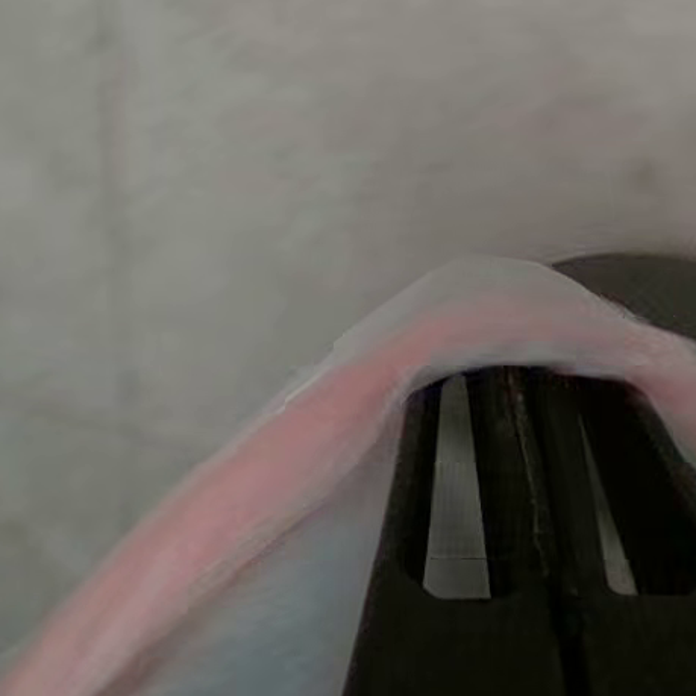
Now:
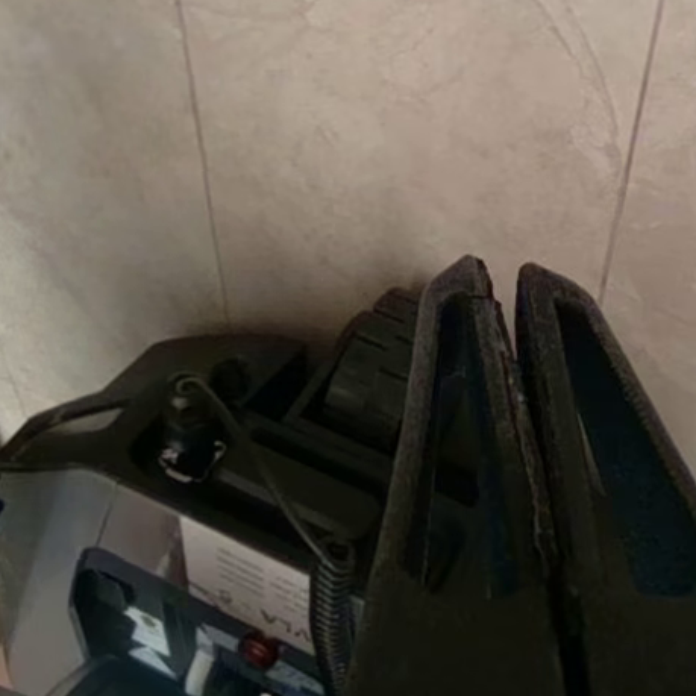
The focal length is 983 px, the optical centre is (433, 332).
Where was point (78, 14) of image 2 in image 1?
[12, 596]
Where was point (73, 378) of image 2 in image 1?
out of view
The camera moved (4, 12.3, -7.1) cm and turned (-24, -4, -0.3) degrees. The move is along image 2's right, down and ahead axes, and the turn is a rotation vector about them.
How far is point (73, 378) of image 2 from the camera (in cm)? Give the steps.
In image 1: out of view, so can't triangulate
Depth by eye ~ 101.4 cm
